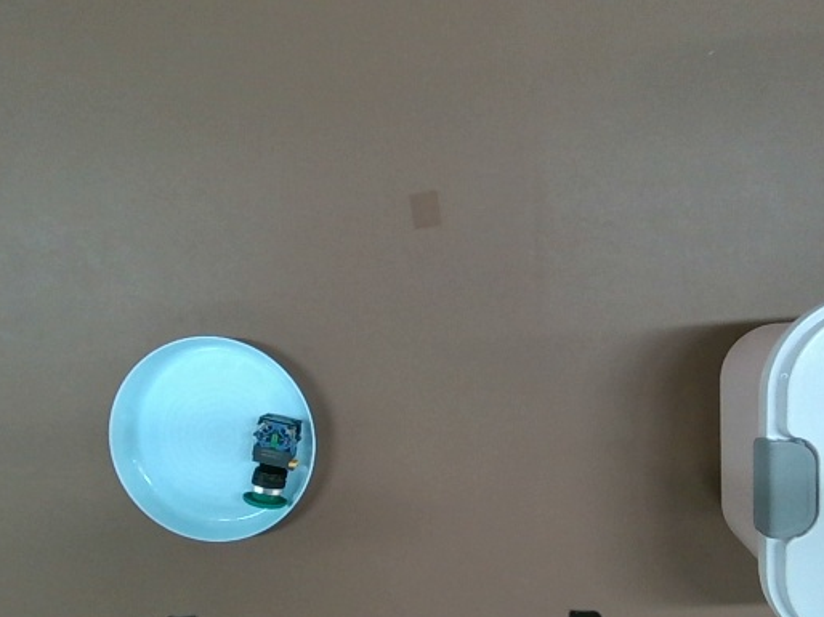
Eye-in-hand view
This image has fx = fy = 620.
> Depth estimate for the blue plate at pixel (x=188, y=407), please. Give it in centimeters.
56.2 centimeters
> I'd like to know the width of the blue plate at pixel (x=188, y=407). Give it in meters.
0.183 meters
